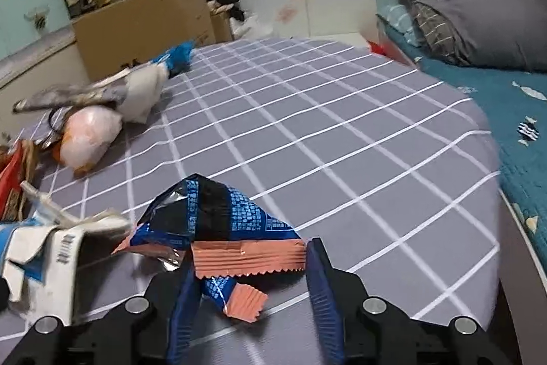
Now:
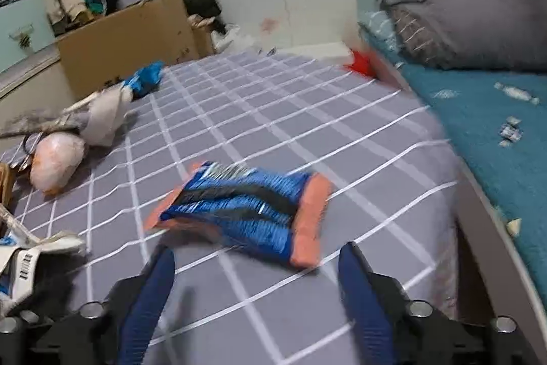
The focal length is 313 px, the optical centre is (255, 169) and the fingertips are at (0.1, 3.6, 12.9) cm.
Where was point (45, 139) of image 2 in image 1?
[79, 113]
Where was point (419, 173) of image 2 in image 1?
[474, 159]
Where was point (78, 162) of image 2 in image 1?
[112, 139]
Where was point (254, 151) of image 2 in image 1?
[309, 132]
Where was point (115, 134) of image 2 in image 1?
[150, 111]
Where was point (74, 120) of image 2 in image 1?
[112, 93]
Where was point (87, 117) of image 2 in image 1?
[126, 91]
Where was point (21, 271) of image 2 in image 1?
[59, 255]
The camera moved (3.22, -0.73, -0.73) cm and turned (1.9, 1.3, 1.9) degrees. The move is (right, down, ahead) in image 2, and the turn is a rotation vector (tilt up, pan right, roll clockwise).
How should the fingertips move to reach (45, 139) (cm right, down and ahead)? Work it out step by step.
Match in image 1: (79, 113)
Lens distortion: too large to triangulate
Depth by eye: about 22.1 cm
Right of the camera: about -17.8 cm
Down from the camera: about -2.5 cm
Offset = (right, down, depth) - fingertips = (-17.8, -2.5, 22.1) - (0.1, 3.6, 12.9) = (-17.9, -6.1, 9.2) cm
Is that point where the fingertips would close? no
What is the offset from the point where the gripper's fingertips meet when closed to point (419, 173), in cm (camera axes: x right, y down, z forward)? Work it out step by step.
Match in image 1: (474, 159)
Lens distortion: too large to triangulate
Depth by eye: about 16.3 cm
Right of the camera: about 9.5 cm
Down from the camera: about 0.2 cm
Offset = (right, down, depth) - fingertips = (9.5, 0.2, 16.3) - (0.1, 3.6, 12.9) = (9.4, -3.4, 3.4) cm
Is that point where the fingertips would close? no
